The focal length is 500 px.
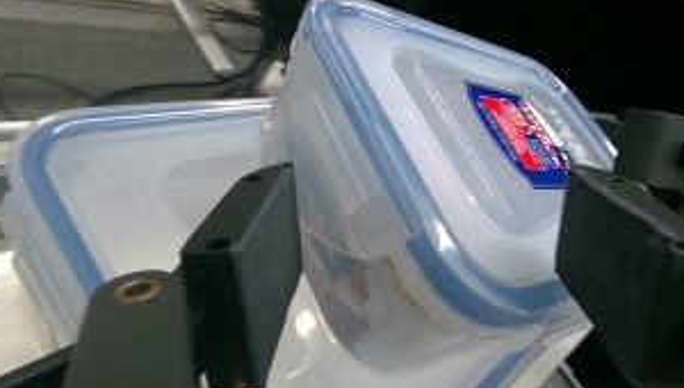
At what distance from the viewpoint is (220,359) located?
0.259 ft

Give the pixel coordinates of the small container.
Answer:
(450,135)

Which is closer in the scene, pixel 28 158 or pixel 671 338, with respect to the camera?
pixel 671 338

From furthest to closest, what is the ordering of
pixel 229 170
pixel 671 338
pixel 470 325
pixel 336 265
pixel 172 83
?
pixel 172 83, pixel 229 170, pixel 336 265, pixel 470 325, pixel 671 338

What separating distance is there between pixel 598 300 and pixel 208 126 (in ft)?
0.395

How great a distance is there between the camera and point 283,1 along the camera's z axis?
1.879 metres

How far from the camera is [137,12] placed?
5.677 feet

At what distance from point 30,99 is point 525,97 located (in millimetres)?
1397

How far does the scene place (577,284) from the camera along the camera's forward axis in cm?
9.4

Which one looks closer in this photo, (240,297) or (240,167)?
(240,297)

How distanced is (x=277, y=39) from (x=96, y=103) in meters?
0.823

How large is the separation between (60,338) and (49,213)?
0.027 metres

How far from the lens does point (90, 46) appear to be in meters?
1.514

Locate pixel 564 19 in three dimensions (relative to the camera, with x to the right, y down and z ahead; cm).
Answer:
(53.6, -42.1, 115.5)

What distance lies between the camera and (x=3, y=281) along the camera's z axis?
0.547 feet

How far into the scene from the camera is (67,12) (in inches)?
61.48

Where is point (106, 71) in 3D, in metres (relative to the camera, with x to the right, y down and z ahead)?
(-0.658, -0.341, 1.485)

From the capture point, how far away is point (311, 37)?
4.61 inches
